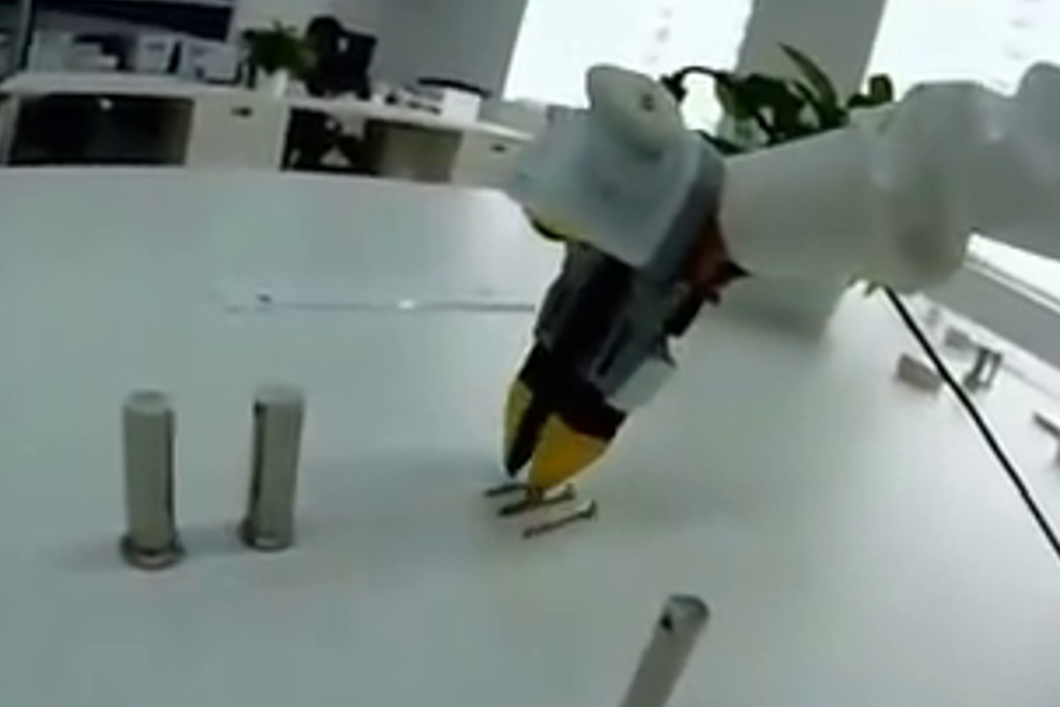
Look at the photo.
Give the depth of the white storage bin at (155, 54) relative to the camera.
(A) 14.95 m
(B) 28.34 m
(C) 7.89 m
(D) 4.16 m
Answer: (D)
